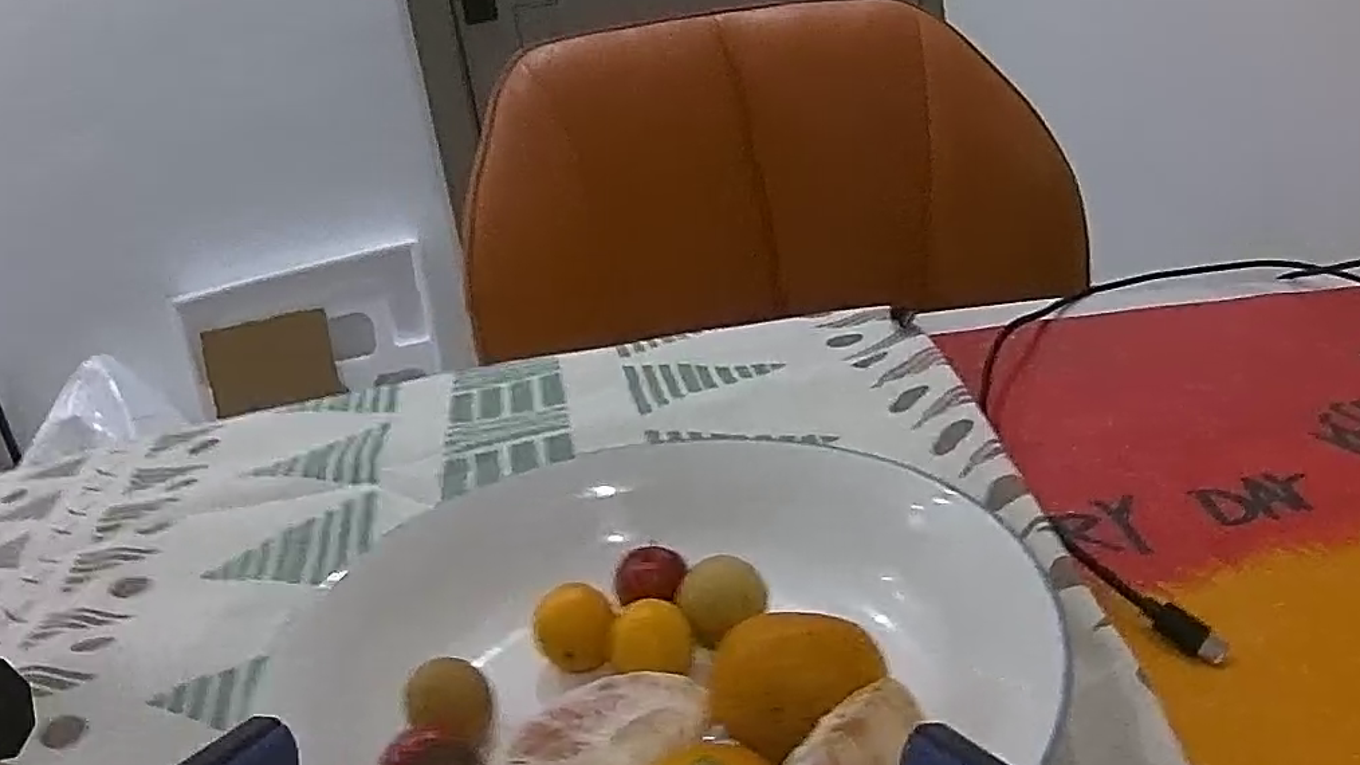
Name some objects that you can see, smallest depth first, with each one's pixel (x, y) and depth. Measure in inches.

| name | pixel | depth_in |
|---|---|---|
| small yellow fruit | [775, 675] | 8.9 |
| small yellow fruit | [452, 697] | 10.2 |
| small yellow fruit | [649, 634] | 10.7 |
| small yellow fruit | [718, 593] | 11.0 |
| small yellow fruit | [573, 624] | 11.2 |
| brown leather chair | [751, 165] | 29.6 |

